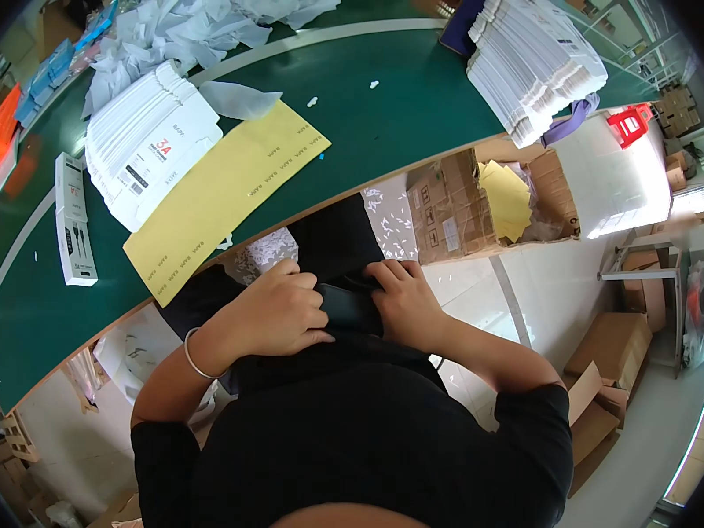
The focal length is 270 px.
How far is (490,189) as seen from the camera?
0.864 m

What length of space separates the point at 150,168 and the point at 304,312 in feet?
0.940

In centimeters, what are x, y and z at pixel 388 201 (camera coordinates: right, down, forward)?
(15.9, -26.8, 113.4)

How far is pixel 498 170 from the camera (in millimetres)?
828

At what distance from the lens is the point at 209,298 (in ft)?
1.863

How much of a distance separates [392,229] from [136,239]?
962mm

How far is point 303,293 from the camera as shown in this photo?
29.8 cm

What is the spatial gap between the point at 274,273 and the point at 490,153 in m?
0.901

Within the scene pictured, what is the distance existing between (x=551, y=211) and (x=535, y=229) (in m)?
0.097

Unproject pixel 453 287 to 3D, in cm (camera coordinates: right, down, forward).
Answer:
(45.6, 10.4, 115.2)

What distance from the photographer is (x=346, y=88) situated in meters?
0.357

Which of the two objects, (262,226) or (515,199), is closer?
(262,226)

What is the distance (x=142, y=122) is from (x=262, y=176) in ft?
0.665

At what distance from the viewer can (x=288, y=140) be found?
335mm

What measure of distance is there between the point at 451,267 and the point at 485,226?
20.40 inches

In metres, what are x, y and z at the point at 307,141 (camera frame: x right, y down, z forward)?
(-0.059, -0.167, 0.339)

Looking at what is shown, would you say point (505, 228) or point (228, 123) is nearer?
point (228, 123)

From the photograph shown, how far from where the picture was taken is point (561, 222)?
71.7cm

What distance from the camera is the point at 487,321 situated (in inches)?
45.18

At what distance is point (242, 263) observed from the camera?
40.27 inches
